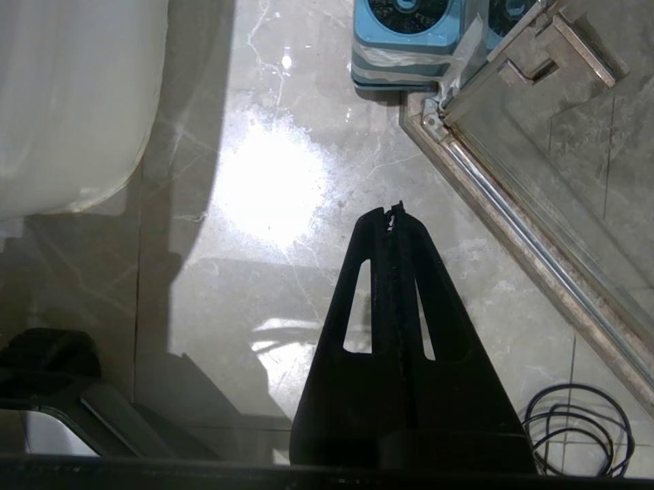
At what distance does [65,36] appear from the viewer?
35.4 centimetres

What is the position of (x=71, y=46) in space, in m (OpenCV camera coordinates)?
(-0.210, -0.164, 0.368)

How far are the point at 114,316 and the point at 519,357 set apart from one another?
0.55 m

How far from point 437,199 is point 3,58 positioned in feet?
1.52

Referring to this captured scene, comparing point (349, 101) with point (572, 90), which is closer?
point (572, 90)

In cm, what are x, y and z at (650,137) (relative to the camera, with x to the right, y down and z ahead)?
(39.0, -12.9, 50.4)

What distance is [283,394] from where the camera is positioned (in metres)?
0.59

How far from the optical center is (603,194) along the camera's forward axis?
532mm

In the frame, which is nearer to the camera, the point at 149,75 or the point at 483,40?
the point at 483,40

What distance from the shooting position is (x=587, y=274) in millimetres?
530

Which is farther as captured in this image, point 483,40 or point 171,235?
point 171,235

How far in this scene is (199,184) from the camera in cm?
58.4

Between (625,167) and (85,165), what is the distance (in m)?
0.62

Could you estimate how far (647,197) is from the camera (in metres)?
0.52

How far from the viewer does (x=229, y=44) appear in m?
0.57

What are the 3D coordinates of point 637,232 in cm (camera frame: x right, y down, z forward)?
(39.4, -1.6, 53.2)

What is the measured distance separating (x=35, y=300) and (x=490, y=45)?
0.64 m

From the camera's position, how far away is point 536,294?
0.58 metres

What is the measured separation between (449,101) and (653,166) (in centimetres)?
27.4

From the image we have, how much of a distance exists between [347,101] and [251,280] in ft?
0.88

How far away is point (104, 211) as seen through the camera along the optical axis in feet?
1.94
